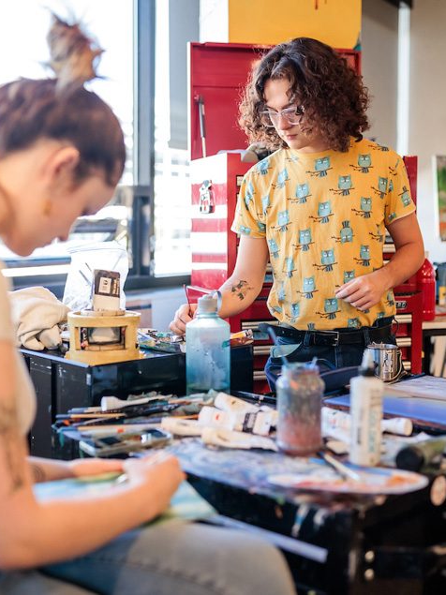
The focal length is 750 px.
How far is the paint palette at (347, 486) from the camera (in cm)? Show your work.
Opposite edges: (266, 481), (429, 481)
True size ≈ 24.1 cm
Apparent size = 429 - 266 = 163 px
Depth = focal length * true size / apparent size = 750 * 24.1 / 163 = 110.9 cm
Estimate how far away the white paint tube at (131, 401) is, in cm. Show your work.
Opposite edges: (100, 403), (162, 399)
True size ≈ 13.0 cm
Apparent size = sqrt((162 - 100)^2 + (403 - 399)^2) = 62 px
Depth = focal length * true size / apparent size = 750 * 13.0 / 62 = 157.3 cm
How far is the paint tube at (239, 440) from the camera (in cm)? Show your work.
Opposite edges: (200, 435), (277, 447)
True size ≈ 13.7 cm
Apparent size = sqrt((277 - 200)^2 + (447 - 435)^2) = 78 px
Depth = focal length * true size / apparent size = 750 * 13.7 / 78 = 131.7 cm
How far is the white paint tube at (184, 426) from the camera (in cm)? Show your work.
Opposite edges: (160, 424), (203, 430)
True size ≈ 7.9 cm
Apparent size = sqrt((203 - 160)^2 + (430 - 424)^2) = 43 px
Depth = focal length * true size / apparent size = 750 * 7.9 / 43 = 137.8 cm
